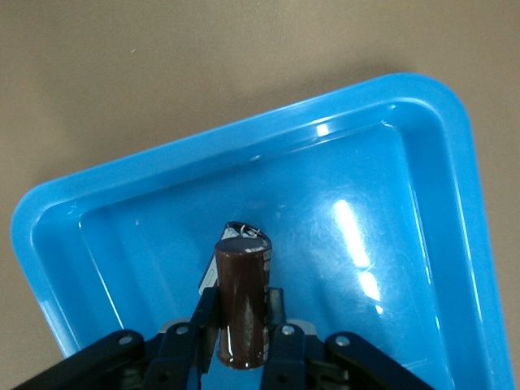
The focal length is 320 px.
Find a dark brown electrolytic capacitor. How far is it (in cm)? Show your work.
Pixel: (242, 256)
Opposite edges: (242, 236), (242, 369)
Span in the image = 369 - 236 = 133 px
True span ≈ 6.3 cm
Distance = focal length × true span / span in the image = 320 × 6.3 / 133 = 15.2 cm
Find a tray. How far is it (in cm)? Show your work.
Pixel: (356, 176)
Opposite edges: (38, 301), (486, 225)
Span in the image = √((486 - 38)² + (301 - 225)²) = 454 px
True span ≈ 26.0 cm
Distance = focal length × true span / span in the image = 320 × 26.0 / 454 = 18.3 cm
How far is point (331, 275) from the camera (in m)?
0.207
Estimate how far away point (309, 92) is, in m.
0.186
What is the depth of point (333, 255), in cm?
20.4
